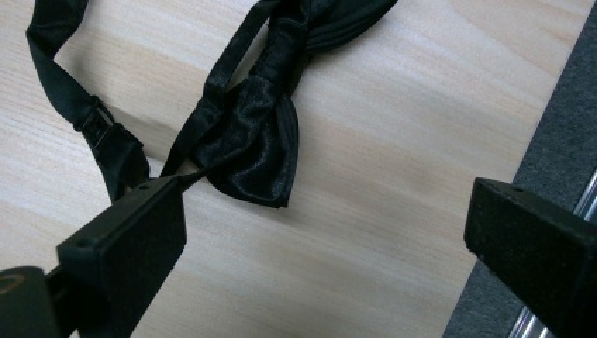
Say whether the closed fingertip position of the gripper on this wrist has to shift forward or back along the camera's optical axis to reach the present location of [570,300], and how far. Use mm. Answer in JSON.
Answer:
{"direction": "back", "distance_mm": 53}

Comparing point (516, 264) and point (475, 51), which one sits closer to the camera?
point (516, 264)

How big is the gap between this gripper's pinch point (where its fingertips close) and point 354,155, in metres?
0.023

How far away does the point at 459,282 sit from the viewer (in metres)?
0.128

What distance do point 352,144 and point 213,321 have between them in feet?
0.320

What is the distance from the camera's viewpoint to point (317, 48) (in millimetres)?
112

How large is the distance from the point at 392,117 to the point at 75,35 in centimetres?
13.2

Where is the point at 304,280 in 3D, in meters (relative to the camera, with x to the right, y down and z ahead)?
(0.003, 0.047, 0.130)

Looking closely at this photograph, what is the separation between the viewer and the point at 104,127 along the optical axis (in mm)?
120

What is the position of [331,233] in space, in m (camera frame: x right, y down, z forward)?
(0.014, 0.026, 0.128)

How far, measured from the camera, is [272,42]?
107mm

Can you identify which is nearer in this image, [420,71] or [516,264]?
[516,264]

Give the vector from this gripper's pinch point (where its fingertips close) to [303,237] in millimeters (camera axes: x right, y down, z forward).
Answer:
(-6, 20, 16)

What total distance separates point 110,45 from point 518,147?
17.0 cm

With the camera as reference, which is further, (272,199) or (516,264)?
(272,199)

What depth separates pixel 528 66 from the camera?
0.390 ft

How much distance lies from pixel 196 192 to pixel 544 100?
5.70 inches

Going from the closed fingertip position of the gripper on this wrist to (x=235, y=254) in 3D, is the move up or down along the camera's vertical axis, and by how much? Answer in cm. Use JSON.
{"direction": "down", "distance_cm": 2.8}

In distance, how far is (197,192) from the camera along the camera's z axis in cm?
12.7

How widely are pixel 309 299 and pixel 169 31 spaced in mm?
125

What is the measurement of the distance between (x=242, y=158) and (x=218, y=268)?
2.01 inches

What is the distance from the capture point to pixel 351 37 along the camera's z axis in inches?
4.43

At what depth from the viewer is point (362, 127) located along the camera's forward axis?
0.404ft

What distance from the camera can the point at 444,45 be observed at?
0.390ft

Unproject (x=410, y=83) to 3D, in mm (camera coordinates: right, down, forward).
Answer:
(45, -34, 121)
